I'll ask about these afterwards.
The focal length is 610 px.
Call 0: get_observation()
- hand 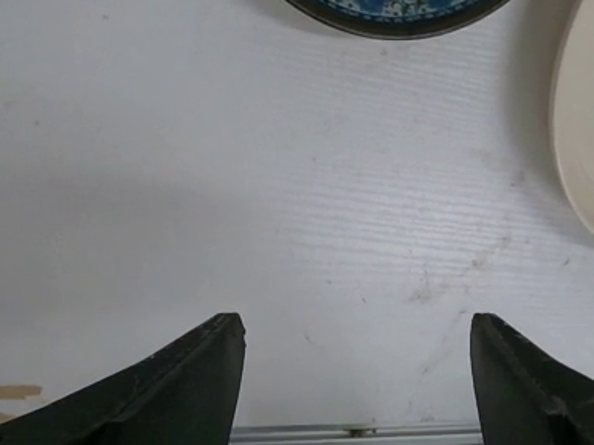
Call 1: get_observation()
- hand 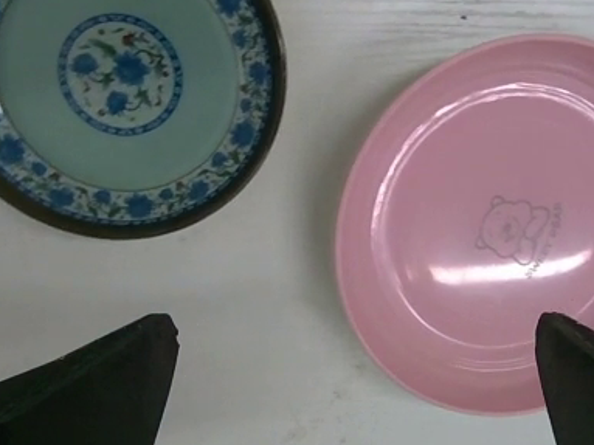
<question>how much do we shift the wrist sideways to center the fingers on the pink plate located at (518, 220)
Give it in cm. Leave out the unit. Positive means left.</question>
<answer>-8.5</answer>
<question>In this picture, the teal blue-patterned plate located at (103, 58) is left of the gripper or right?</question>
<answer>left</answer>
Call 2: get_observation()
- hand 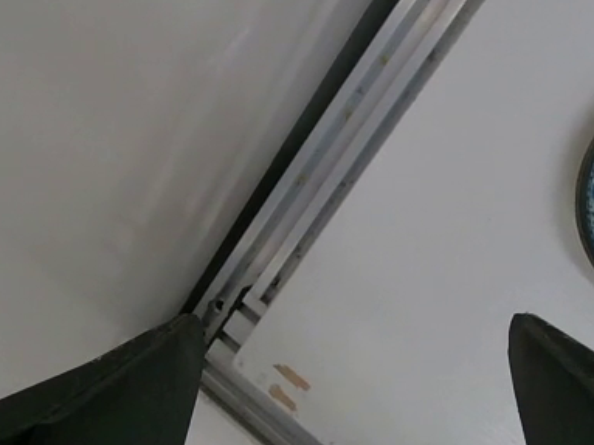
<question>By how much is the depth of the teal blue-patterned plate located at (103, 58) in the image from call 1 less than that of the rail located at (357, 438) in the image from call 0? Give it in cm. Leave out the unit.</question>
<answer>9.2</answer>
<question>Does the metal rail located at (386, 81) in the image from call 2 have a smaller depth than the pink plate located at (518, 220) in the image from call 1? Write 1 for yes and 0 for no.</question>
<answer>0</answer>
